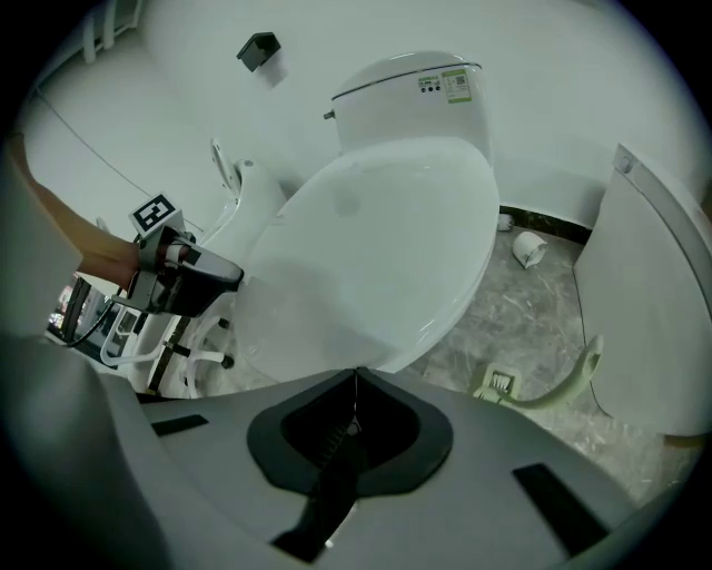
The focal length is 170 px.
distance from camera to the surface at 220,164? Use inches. 27.4
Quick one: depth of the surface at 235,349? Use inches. 29.3
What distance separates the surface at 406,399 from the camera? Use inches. 2.7
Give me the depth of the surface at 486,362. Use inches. 15.6
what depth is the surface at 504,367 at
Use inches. 12.2
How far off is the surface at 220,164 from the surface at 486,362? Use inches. 61.3
